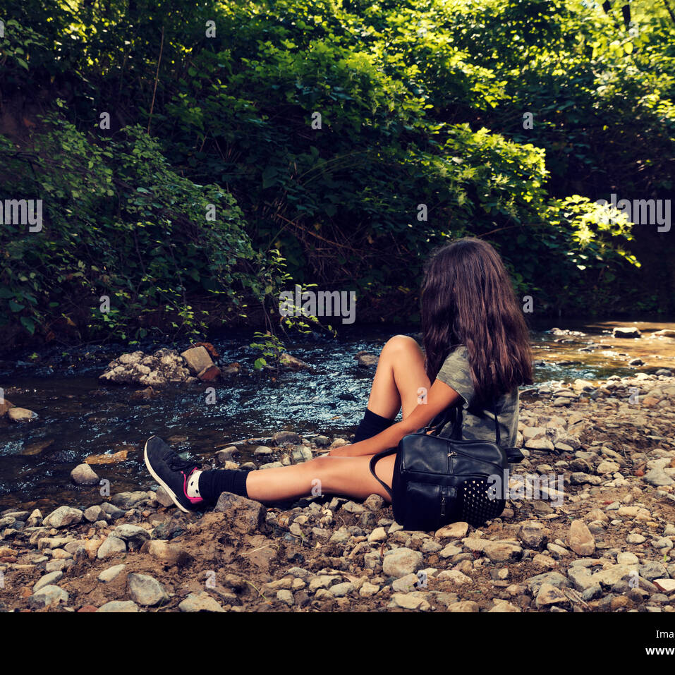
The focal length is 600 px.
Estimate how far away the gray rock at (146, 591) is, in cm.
240.8
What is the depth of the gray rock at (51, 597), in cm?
239.1
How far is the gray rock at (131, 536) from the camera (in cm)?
312.9
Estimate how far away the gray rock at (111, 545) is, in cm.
298.4
